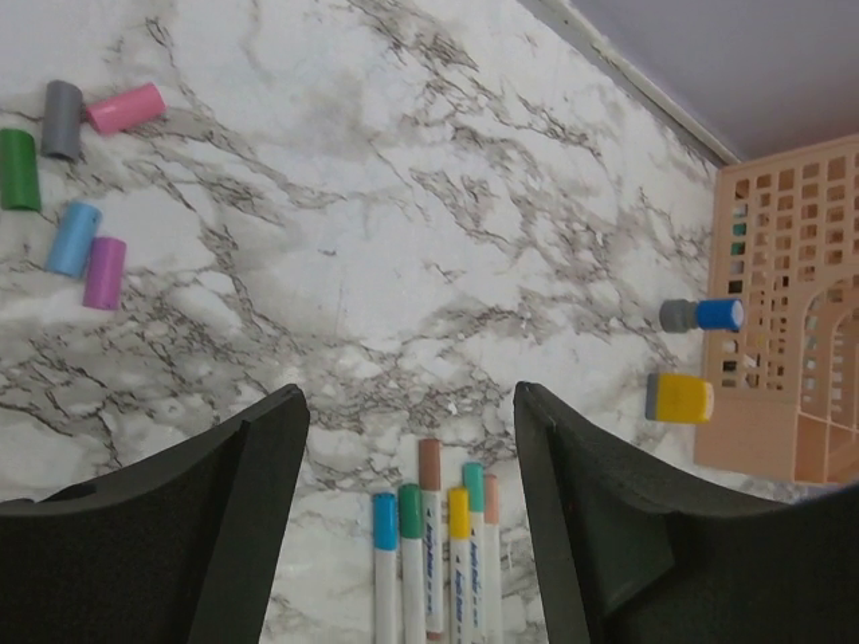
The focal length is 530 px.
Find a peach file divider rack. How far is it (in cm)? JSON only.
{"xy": [792, 337], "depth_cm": 47.9}
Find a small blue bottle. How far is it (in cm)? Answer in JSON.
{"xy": [701, 315], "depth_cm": 46.6}
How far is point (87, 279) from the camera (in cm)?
21.9
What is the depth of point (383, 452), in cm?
31.0
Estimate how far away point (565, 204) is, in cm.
41.5
